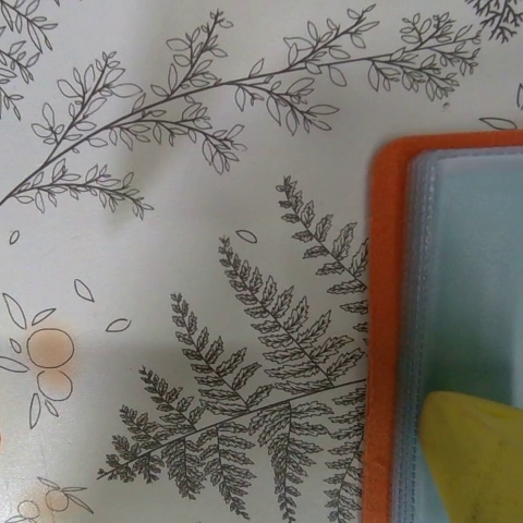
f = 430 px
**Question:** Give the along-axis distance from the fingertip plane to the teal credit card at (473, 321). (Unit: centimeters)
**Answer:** About 0.7 centimeters

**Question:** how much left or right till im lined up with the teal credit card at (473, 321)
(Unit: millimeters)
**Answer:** 58 millimeters right

